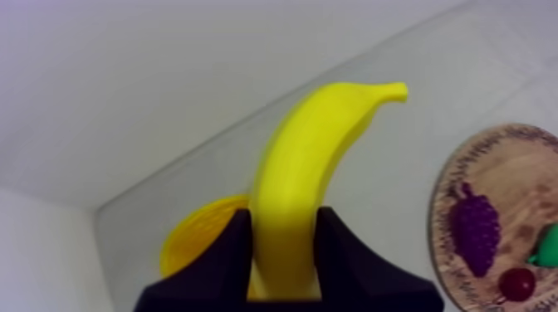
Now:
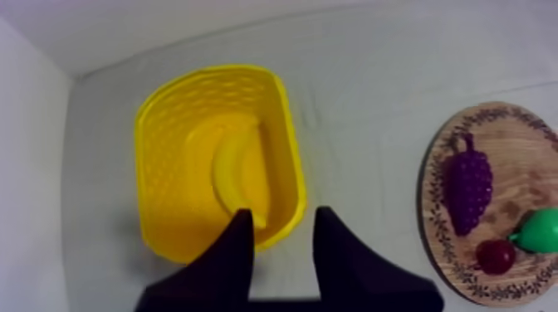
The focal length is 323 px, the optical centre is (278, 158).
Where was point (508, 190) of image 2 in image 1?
[518, 215]
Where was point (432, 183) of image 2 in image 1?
[441, 238]
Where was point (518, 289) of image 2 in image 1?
[547, 303]
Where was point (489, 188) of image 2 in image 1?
[496, 227]
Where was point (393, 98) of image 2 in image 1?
[385, 165]
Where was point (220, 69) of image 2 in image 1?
[215, 206]
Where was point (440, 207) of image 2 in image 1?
[454, 256]
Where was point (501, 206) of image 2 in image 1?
[514, 233]
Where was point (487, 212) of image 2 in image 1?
[502, 245]
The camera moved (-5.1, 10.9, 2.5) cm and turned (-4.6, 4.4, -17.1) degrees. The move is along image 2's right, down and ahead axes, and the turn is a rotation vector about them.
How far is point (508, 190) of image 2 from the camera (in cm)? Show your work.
Match in image 1: (518, 215)
Lens distortion: too large to triangulate
Depth by eye ~ 40.8 cm
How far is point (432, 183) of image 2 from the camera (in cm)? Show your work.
Match in image 1: (441, 238)
Lens distortion: too large to triangulate
Depth by eye ~ 41.8 cm
